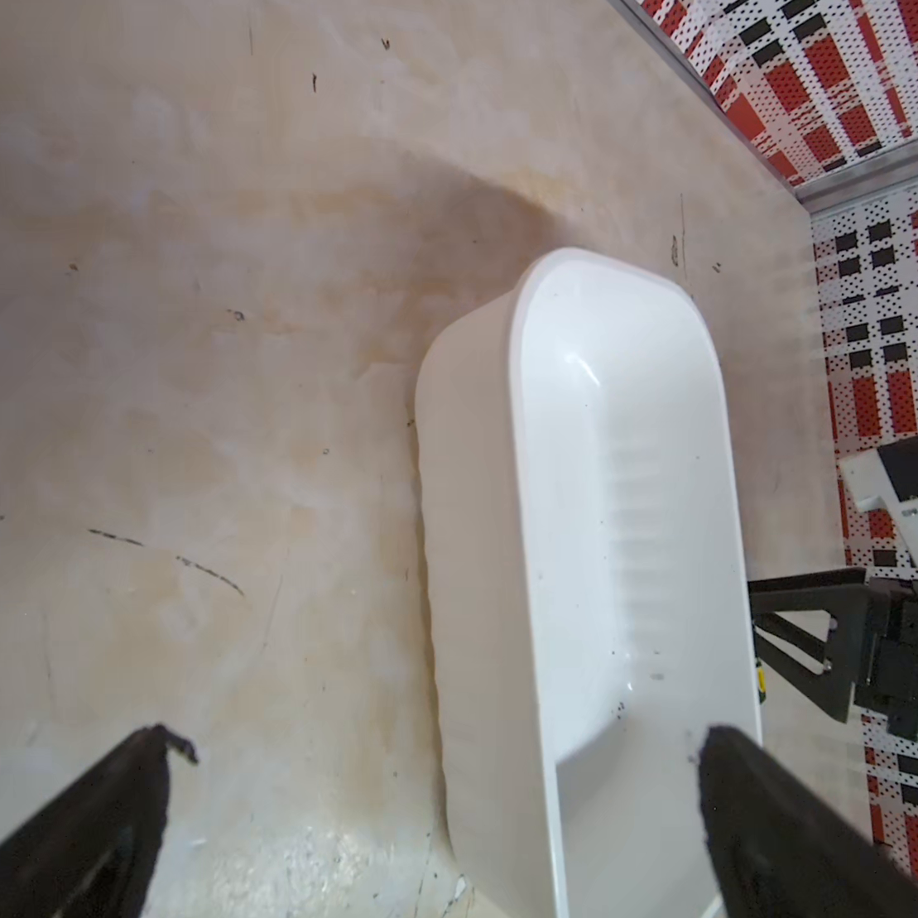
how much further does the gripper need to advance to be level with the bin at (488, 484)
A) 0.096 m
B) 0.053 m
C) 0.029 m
A) 0.096 m
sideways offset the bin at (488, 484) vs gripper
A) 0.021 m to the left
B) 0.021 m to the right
B) 0.021 m to the right
